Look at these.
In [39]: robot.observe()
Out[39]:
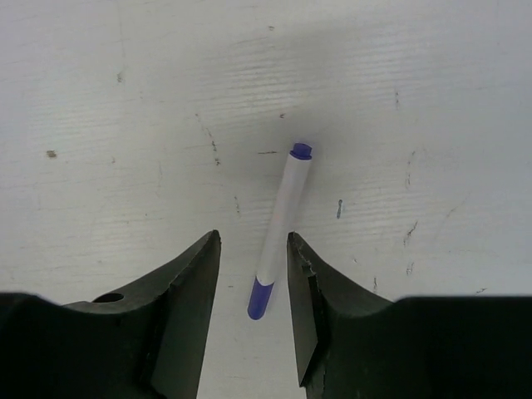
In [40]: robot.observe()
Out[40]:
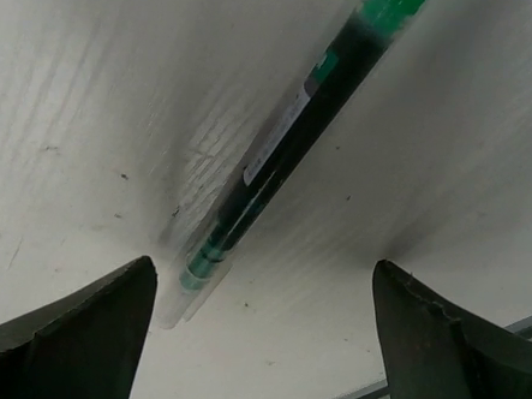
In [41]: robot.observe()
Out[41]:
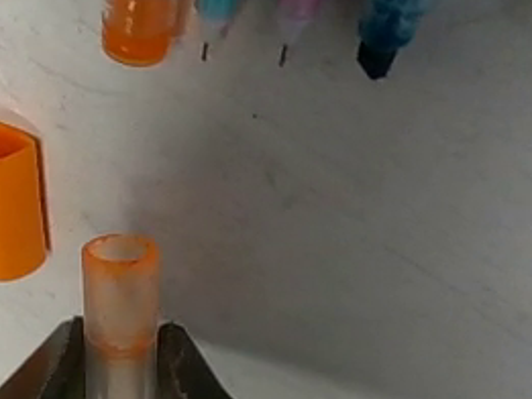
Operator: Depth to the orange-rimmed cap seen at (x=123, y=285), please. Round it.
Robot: 0.13 meters
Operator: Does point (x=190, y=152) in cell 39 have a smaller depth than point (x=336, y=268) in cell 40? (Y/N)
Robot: N
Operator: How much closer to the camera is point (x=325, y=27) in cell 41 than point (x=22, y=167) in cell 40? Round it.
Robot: 0.03 meters
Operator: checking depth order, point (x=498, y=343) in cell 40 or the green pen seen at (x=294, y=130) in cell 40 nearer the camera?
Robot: point (x=498, y=343) in cell 40
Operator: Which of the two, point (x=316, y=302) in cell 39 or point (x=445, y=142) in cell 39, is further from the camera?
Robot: point (x=445, y=142) in cell 39
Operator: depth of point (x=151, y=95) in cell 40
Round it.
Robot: 0.11 meters
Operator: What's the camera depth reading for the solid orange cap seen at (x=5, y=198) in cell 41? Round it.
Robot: 0.14 meters
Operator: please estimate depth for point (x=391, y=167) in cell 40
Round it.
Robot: 0.12 meters
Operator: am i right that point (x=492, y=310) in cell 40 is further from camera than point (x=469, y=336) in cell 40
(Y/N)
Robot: Y
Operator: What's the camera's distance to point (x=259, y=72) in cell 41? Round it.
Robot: 0.11 meters
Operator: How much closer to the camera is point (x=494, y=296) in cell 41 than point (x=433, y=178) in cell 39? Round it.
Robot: 0.07 meters
